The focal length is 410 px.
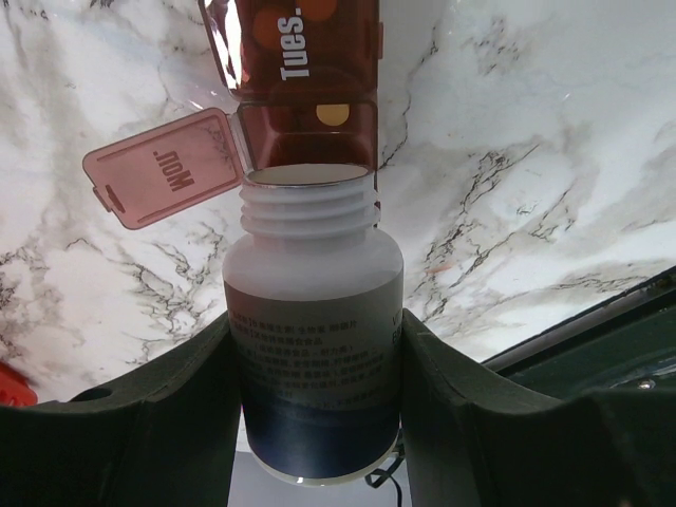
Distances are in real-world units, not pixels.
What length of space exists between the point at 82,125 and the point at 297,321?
112mm

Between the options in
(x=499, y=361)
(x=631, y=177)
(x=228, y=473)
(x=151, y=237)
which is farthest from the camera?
(x=499, y=361)

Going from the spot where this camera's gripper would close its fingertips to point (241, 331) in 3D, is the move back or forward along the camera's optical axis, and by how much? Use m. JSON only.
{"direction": "back", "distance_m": 0.043}

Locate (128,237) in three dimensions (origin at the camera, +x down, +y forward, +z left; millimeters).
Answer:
(-10, 193, 100)

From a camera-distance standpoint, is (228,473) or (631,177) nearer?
(228,473)

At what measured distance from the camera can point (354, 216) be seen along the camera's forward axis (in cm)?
9.8

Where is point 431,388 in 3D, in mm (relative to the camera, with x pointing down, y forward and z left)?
(23, 74, -16)

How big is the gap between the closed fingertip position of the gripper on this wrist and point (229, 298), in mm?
49

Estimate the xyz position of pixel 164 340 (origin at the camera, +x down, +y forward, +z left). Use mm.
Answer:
(57, 284, 122)

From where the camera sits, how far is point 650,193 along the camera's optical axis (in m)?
0.154

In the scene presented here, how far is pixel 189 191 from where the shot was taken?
12.1 centimetres

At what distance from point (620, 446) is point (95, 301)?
27.2 centimetres

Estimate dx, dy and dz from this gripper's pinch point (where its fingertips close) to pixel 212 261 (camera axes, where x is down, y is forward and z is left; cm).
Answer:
(-1.7, 5.6, 5.7)

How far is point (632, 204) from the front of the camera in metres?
0.159

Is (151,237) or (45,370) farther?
(45,370)

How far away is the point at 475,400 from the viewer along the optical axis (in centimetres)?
6.3

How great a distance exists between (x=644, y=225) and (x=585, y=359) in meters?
0.138

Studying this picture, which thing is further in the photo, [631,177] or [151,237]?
[151,237]

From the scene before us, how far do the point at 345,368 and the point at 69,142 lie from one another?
132 millimetres

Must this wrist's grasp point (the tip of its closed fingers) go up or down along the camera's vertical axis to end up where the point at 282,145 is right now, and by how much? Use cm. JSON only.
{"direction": "up", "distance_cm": 4.9}

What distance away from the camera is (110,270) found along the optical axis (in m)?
0.217

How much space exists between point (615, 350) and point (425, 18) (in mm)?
246

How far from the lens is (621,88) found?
0.122 m

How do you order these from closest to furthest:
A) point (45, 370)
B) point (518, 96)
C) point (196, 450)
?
point (196, 450) → point (518, 96) → point (45, 370)

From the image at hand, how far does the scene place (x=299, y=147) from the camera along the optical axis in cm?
11.2

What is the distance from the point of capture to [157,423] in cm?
6.3

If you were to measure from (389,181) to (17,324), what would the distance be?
0.904ft
